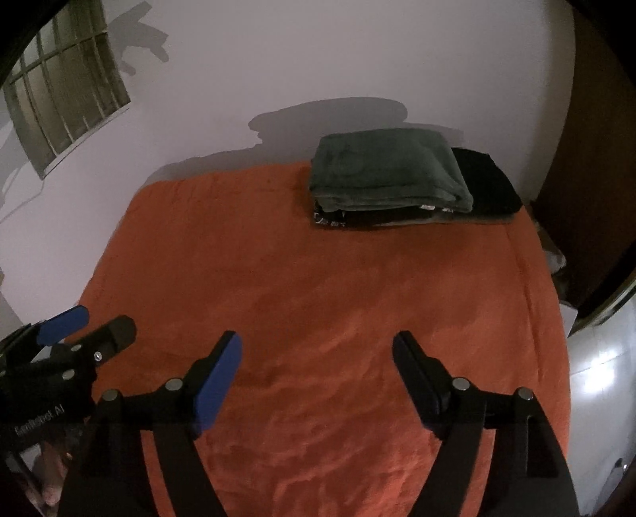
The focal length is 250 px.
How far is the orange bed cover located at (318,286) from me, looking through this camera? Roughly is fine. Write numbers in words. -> forty-eight centimetres
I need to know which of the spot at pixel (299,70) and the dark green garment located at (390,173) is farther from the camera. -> the spot at pixel (299,70)
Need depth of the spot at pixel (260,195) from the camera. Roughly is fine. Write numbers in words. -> sixty-seven centimetres
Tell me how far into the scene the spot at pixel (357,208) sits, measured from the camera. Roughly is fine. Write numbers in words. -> fifty centimetres
